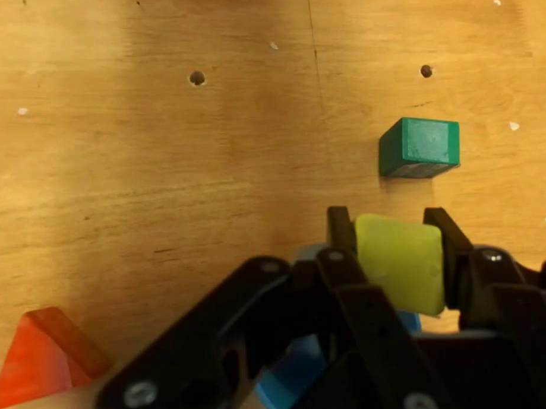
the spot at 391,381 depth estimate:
70 mm
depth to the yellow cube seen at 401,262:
142 mm
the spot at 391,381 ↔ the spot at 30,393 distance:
223 mm
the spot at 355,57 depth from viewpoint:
308 mm
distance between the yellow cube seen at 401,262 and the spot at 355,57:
208 mm
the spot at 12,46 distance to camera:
294 mm
